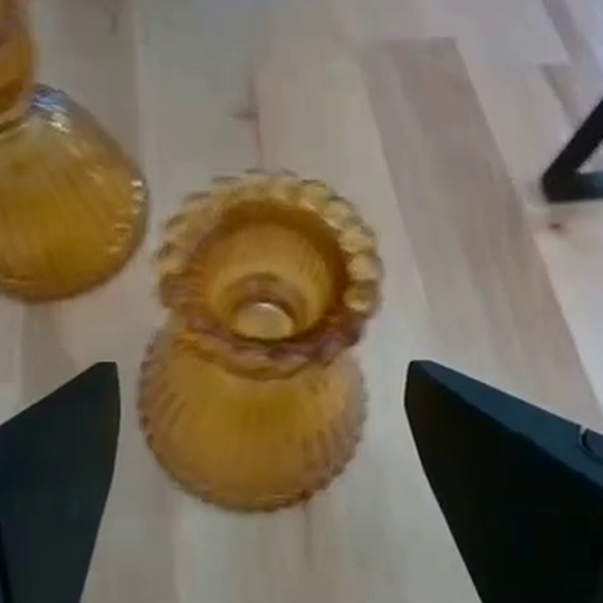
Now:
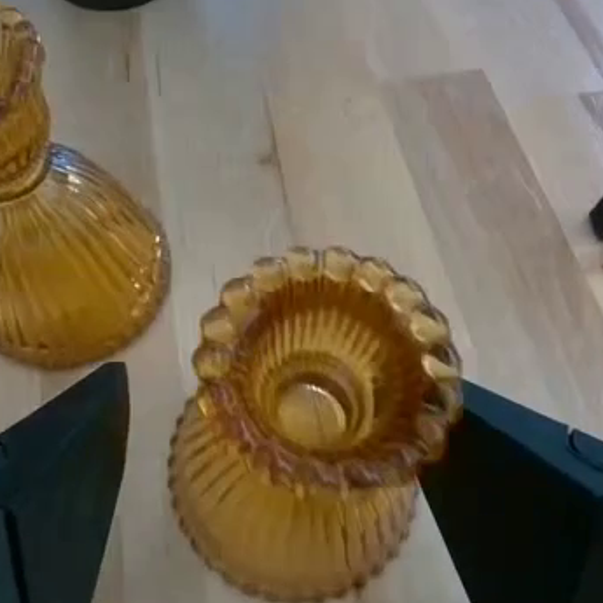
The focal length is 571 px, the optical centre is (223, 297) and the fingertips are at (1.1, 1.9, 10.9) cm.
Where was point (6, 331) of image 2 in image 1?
out of view
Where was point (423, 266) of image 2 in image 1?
[384, 221]
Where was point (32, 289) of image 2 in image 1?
[18, 223]
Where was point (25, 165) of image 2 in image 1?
[14, 98]
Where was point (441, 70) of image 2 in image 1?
[414, 36]
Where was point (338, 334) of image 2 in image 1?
[285, 251]
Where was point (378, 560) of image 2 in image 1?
[325, 473]
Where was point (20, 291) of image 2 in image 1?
[6, 224]
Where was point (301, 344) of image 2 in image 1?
[254, 261]
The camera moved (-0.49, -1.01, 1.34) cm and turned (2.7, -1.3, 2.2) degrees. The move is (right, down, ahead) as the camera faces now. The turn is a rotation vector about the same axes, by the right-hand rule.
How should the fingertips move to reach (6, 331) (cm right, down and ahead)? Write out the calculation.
In image 1: out of view, so can't triangulate
Estimated depth ≈ 17.0 cm
Right of the camera = (x - centre x) * depth / focal length = (6 - 223) * 17.0 / 571 = -6.5 cm
Down from the camera = (y - centre y) * depth / focal length = (331 - 297) * 17.0 / 571 = 1.0 cm
Offset = (right, down, depth) - fingertips = (-6.5, 1.0, 17.0) - (1.1, 1.9, 10.9) = (-7.6, -0.9, 6.1) cm
Between the fingers? no
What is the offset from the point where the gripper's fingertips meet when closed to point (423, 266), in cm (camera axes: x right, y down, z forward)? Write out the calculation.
In image 1: (384, 221)
Lens distortion: small
With the camera's turn undone = (384, 221) rotated by (-2.7, 1.3, -2.2) degrees = (395, 241)
Disparity in x = 395 - 423 = -28 px
Pixels from centre = 395 - 223 = 172 px
Depth = (focal length * move right - pixels from centre * move ahead) / disparity = (571 * (-0.49) - 172 * 1.34) / (-28) = (-279.79 - 230.48) / (-28) = -510.27 / (-28) = 18.2 cm
Right of the camera = (x - centre x) * depth / focal length = (423 - 223) * 18.2 / 571 = 6.4 cm
Down from the camera = (y - centre y) * depth / focal length = (266 - 297) * 18.2 / 571 = -1.0 cm
Offset = (right, down, depth) - fingertips = (6.4, -1.0, 18.2) - (1.1, 1.9, 10.9) = (5.3, -2.9, 7.3) cm
Between the fingers? no
